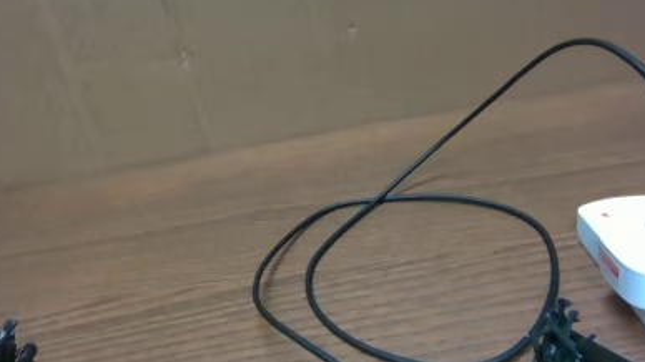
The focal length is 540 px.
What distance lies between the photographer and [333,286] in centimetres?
39.9

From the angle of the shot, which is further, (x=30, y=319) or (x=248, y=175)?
(x=248, y=175)

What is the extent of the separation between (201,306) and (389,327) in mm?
142

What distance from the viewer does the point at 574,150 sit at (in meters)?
0.500

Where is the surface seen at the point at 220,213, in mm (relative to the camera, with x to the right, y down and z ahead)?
(-100, 31, 519)

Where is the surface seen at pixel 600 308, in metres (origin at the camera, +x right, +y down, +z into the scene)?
(0.165, 0.075, 0.339)

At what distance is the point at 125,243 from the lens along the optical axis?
50.5 centimetres

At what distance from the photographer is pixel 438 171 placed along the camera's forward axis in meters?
0.513

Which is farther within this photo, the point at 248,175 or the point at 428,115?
the point at 428,115

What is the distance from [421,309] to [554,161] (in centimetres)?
21.3

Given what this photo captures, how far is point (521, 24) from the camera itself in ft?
1.912

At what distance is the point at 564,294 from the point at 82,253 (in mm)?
410

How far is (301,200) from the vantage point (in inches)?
20.17

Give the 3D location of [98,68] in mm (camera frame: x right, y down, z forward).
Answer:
(-262, -131, 606)

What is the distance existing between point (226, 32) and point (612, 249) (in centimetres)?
43.3

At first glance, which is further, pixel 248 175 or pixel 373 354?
pixel 248 175

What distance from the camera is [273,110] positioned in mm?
629

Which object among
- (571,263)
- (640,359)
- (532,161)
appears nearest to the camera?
(640,359)

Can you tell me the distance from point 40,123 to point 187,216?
0.263m

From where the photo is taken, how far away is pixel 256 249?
45.7cm

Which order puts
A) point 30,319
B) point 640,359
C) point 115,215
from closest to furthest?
point 640,359, point 30,319, point 115,215

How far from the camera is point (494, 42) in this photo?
592 mm

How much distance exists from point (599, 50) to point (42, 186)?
675mm
